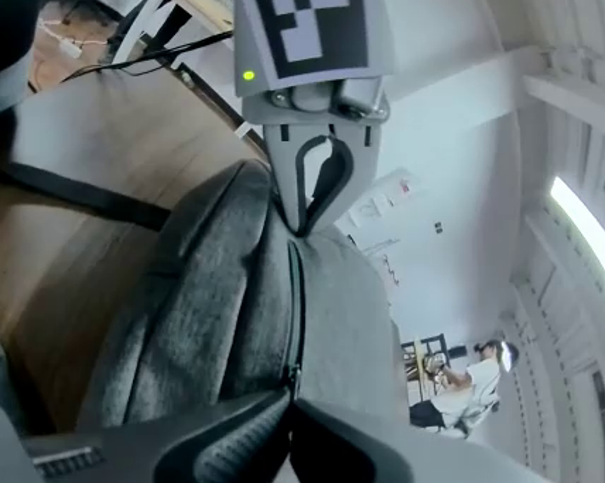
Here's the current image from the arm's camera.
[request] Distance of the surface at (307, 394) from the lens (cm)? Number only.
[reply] 11.6
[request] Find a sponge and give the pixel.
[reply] No sponge in view.
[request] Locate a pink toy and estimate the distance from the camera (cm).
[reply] Can't see any pink toy.
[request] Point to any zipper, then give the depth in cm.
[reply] (297, 308), 14.2 cm
